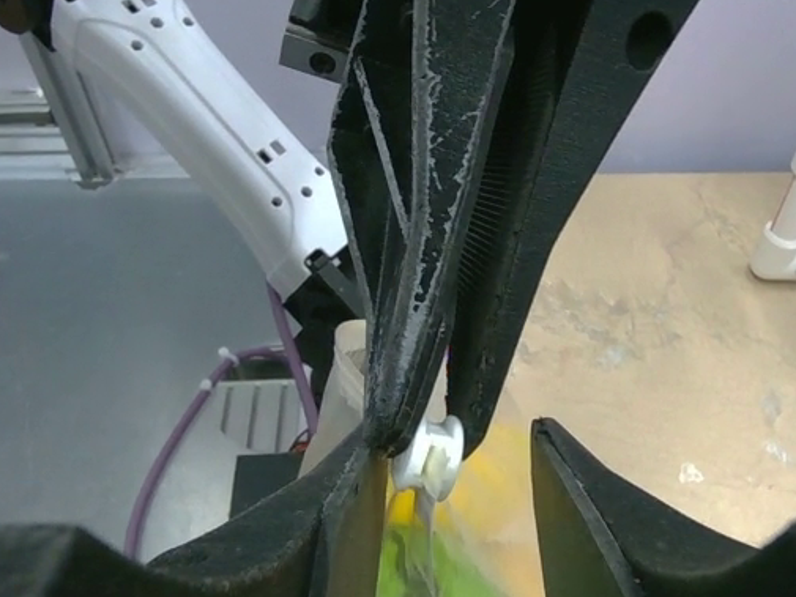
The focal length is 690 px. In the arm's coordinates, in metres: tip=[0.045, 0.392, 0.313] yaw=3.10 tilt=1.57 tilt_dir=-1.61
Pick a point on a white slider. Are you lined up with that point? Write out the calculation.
White slider: pixel (429, 454)
Where the gripper would land if lowered vertically: (459, 424)
Error right in the image ≈ -0.006 m
Error up in the image ≈ -0.020 m
Image right, in the arm's axes = (cos(yaw), sin(yaw)) = (cos(3.10), sin(3.10)) = (-0.999, 0.042)
Image up, in the arm's axes = (-sin(yaw), cos(yaw)) = (-0.042, -0.999)
Move = error right × image right + error up × image up = -0.006 × (-0.999, 0.042) + (-0.020) × (-0.042, -0.999) = (0.007, 0.020) m
Goal = tip + move = (0.045, 0.392) + (0.007, 0.020) = (0.052, 0.412) m
Distance to move = √(0.007² + 0.020²) = 0.021 m
Lined up (within 0.02 m)? 0.021 ≥ 0.02, so no
